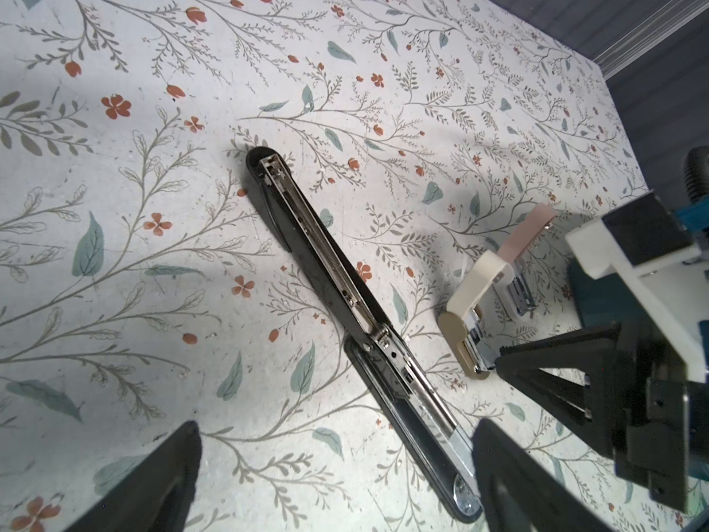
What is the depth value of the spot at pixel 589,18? Around 24.2 inches.
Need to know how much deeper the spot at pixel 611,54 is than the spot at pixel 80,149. It's 20.5 inches farther away.
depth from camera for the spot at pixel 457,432 8.1 inches from the camera.
